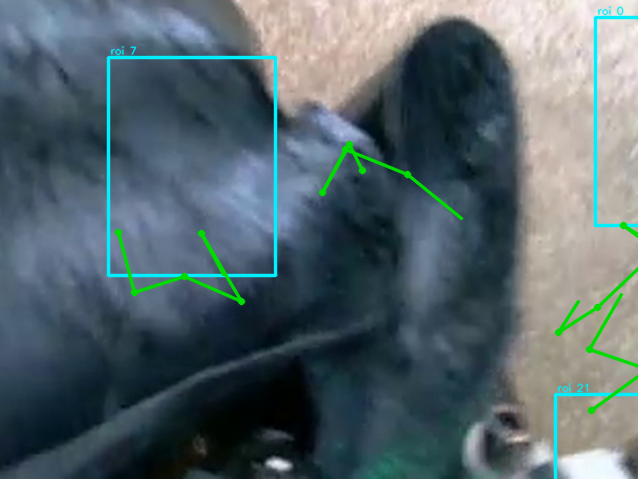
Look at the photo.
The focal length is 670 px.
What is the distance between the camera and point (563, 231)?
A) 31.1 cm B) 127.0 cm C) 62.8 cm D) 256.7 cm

A

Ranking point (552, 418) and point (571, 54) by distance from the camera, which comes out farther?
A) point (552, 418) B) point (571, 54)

B

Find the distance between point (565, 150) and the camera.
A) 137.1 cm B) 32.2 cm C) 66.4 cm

B

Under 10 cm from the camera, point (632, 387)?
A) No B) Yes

A

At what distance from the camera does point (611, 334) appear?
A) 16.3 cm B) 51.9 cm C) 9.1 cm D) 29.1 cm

D

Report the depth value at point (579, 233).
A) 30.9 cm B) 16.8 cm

A

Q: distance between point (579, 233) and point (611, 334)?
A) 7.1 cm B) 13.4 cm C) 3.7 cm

C

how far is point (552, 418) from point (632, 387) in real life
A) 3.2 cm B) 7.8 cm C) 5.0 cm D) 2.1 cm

A

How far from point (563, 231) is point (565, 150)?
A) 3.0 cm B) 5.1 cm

A

